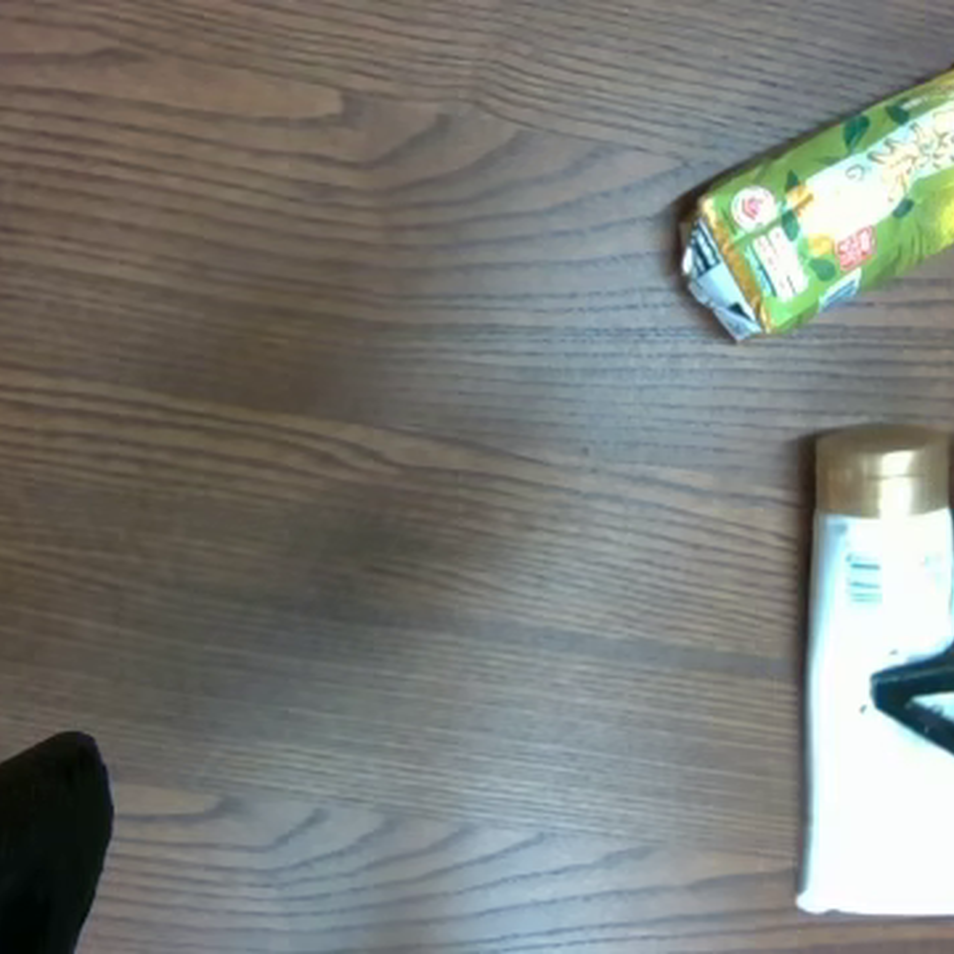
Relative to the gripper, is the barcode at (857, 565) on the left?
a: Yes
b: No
b
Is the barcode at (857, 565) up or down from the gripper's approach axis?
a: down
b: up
a
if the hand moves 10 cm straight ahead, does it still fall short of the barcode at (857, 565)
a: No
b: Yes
b
